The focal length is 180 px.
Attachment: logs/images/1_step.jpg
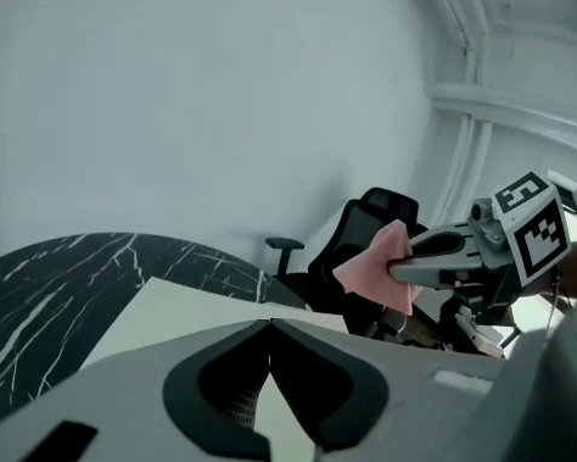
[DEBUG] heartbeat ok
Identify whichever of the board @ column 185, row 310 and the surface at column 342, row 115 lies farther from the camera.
the surface at column 342, row 115

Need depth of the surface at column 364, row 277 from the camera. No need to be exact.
about 23 centimeters

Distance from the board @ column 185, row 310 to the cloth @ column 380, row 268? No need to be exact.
about 26 centimeters

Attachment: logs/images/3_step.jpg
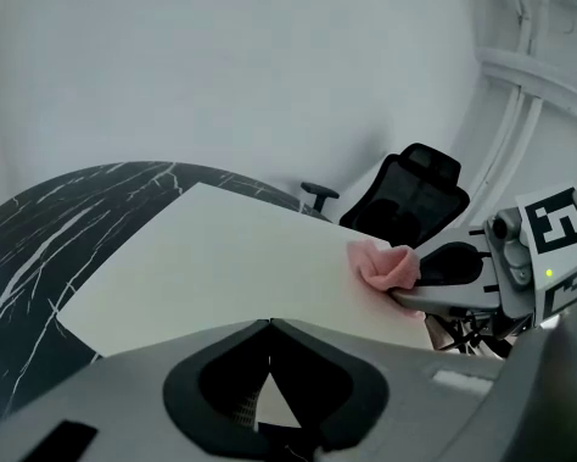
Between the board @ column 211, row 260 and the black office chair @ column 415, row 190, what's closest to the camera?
the board

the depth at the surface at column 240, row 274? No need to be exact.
about 16 centimeters

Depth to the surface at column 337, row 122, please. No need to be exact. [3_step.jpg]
about 80 centimeters

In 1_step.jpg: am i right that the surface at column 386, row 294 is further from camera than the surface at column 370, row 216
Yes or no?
no

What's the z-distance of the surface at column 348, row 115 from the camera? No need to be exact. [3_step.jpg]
about 79 centimeters

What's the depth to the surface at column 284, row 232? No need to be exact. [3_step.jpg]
about 22 centimeters

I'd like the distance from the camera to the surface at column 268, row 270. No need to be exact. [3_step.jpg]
about 17 centimeters

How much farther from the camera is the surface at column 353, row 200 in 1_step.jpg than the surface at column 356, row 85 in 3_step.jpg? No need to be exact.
43 centimeters

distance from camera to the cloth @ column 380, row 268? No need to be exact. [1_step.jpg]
about 21 centimeters

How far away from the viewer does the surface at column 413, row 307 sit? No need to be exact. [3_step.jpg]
about 16 centimeters

